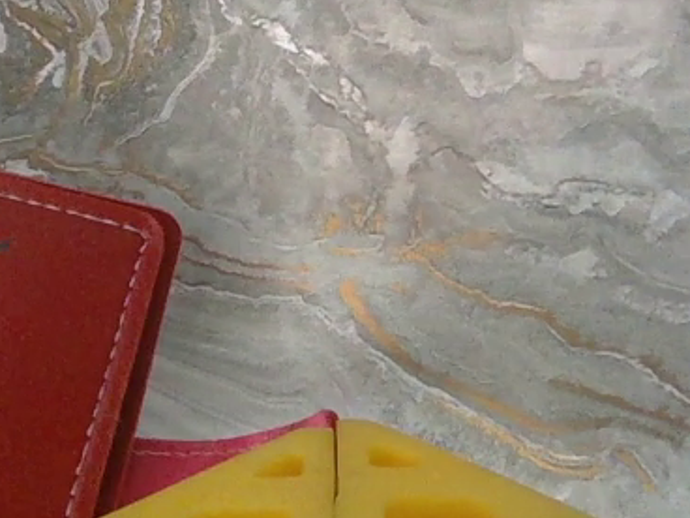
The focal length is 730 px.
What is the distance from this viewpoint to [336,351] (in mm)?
138

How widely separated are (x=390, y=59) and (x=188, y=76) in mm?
41

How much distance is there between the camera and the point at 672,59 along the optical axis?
0.378ft

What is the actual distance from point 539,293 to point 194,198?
0.068 meters

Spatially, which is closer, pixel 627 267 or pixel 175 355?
pixel 627 267

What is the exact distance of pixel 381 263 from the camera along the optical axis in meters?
0.134

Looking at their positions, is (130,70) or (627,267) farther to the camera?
(130,70)

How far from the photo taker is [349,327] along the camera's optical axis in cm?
13.7

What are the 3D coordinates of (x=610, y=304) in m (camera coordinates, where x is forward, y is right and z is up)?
(0.122, 0.043, -0.007)

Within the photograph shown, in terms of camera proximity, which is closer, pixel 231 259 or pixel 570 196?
pixel 570 196

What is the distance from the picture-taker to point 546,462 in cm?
12.8

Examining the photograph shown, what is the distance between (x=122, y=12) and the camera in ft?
0.477

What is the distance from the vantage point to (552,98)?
0.121 meters

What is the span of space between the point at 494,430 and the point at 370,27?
7.4cm

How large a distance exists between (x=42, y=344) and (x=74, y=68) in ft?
0.207

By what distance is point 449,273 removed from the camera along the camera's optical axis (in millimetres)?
130

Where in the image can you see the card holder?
(203, 457)

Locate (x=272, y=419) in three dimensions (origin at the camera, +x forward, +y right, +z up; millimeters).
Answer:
(144, -14, -30)
